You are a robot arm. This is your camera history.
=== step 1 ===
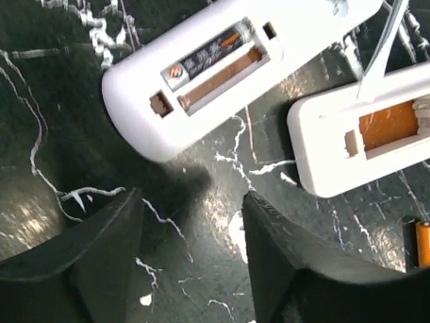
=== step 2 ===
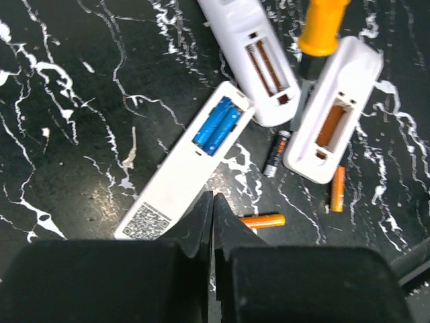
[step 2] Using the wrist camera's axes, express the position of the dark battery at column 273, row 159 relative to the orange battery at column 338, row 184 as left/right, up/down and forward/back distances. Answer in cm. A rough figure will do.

left by 6; up by 2; back by 2

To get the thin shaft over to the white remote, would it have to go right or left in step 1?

left

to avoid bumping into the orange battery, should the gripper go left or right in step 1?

left

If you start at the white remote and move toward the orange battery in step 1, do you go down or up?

down

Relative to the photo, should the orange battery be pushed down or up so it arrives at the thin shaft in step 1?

up

